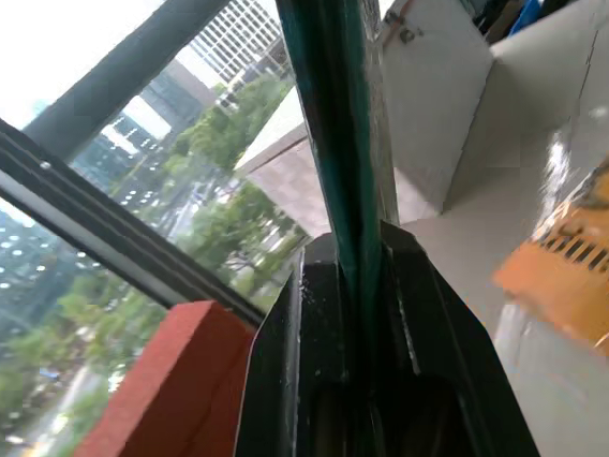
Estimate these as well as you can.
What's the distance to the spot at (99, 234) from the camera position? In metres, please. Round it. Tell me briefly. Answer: Close to 0.78 m.
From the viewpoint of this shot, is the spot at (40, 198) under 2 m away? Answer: yes
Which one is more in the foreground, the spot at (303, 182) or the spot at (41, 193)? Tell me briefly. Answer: Looks like the spot at (303, 182).
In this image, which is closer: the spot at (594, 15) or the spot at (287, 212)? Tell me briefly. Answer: The spot at (594, 15) sits closer.
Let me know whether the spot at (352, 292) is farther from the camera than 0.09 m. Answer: no
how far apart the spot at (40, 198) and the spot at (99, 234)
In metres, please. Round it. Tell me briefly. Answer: 0.11 m or so.
